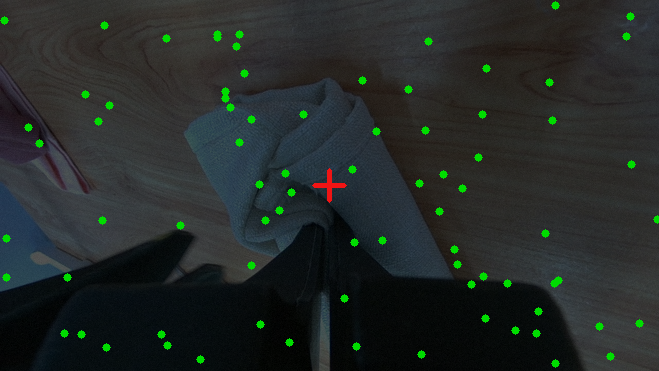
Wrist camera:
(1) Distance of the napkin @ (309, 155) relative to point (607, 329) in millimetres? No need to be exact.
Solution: 126 millimetres
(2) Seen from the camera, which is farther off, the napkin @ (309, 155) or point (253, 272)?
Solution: point (253, 272)
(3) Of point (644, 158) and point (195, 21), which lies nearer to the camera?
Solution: point (644, 158)
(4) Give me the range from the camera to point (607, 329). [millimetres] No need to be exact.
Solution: 120 millimetres
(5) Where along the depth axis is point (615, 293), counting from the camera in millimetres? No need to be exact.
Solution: 111 millimetres
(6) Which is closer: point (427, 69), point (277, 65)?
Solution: point (427, 69)
